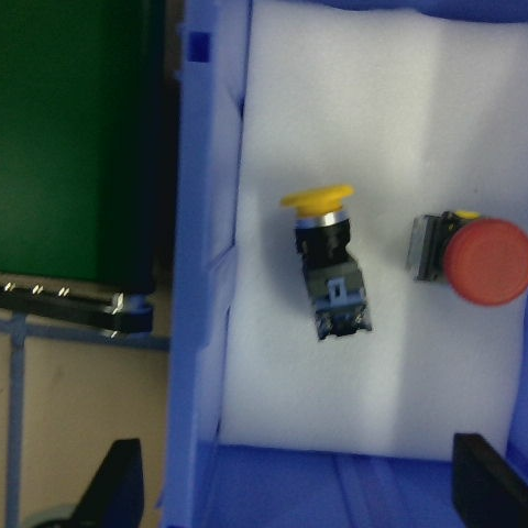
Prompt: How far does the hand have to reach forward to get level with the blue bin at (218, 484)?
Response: 4 inches

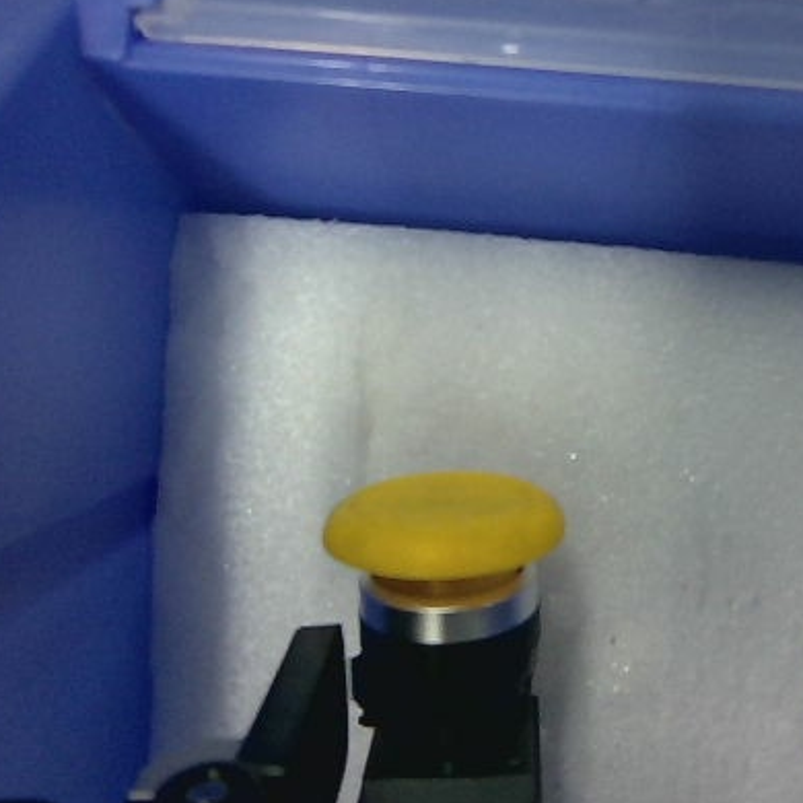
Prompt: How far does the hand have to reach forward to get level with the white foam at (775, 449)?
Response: 1 inch

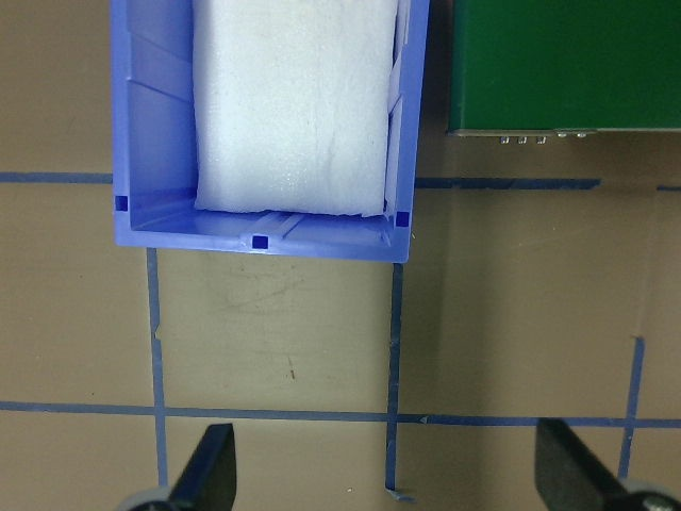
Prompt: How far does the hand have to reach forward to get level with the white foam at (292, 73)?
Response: 11 inches

